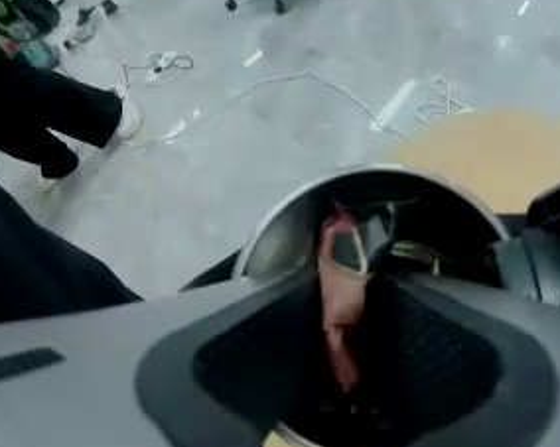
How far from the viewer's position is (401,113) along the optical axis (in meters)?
0.90

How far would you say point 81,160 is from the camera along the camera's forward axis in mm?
1381

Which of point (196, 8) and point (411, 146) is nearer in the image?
point (411, 146)

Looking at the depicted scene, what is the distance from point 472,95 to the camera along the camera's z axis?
81.2cm

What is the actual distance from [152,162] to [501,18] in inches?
64.80

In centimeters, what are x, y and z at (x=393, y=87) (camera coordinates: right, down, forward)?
(39.9, -47.9, 93.6)

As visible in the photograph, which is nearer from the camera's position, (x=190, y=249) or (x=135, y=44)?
(x=190, y=249)

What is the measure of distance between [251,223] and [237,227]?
0.150ft

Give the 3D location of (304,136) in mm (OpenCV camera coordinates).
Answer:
(78, -292, 993)

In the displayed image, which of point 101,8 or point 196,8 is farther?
point 101,8

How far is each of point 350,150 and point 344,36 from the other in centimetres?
62.7

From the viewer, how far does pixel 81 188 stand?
1.30 meters

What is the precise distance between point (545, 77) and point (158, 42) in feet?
6.78

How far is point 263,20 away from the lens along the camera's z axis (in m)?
1.35

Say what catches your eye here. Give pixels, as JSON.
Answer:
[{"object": "reddish tea bag", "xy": [344, 306]}]

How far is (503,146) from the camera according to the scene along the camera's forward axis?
0.25 meters

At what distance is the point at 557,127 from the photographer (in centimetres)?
22.1

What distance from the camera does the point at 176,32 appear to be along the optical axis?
159.8 cm
